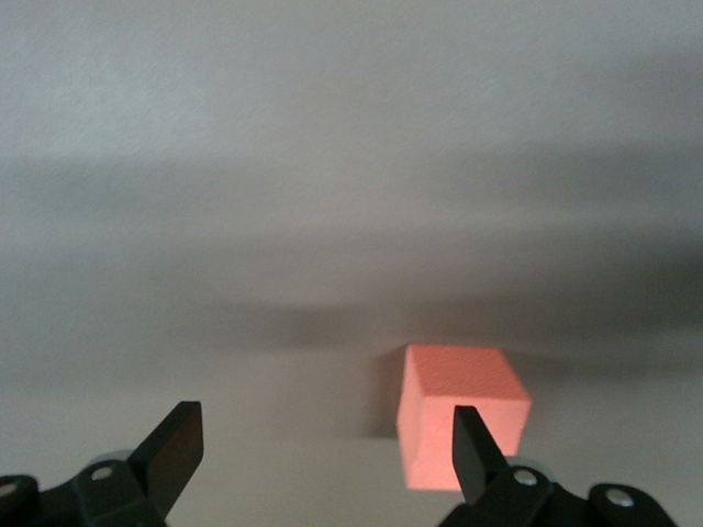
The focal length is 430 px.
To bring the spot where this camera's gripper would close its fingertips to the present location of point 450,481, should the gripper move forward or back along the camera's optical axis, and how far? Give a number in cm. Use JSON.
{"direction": "forward", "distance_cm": 7.3}

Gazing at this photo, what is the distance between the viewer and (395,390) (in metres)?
0.286

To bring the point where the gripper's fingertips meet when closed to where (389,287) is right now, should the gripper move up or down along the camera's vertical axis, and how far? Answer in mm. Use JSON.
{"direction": "up", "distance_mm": 51}

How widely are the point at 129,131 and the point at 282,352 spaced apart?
0.526 feet

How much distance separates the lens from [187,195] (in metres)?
0.249

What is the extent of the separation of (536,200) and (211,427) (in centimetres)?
26.1

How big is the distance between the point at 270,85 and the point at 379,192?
0.275ft

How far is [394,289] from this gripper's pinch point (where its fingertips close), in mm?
118

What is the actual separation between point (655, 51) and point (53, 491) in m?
0.314

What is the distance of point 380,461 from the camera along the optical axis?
0.304 metres

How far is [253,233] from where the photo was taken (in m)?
0.255

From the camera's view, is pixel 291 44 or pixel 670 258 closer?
pixel 291 44

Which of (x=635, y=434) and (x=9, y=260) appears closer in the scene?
(x=9, y=260)

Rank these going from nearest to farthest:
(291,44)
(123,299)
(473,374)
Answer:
1. (291,44)
2. (473,374)
3. (123,299)

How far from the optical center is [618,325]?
272 millimetres

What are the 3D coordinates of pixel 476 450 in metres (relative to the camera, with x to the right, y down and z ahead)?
(0.035, 0.052, 0.121)

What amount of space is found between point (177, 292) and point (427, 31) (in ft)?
0.690

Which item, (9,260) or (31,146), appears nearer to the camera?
(31,146)

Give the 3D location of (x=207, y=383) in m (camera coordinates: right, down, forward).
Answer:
(-0.100, 0.078, 0.286)

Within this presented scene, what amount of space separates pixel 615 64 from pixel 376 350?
0.699ft

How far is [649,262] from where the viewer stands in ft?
0.852

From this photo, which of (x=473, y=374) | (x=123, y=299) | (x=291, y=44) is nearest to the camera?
(x=291, y=44)

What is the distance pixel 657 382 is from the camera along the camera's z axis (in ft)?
0.933

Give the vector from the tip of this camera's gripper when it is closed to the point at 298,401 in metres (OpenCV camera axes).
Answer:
(-0.028, 0.028, 0.125)

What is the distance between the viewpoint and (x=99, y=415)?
29.4 cm

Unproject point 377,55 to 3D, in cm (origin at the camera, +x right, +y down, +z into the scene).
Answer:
(1.2, -11.4, 22.6)

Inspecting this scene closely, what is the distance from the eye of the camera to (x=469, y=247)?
10.13 inches
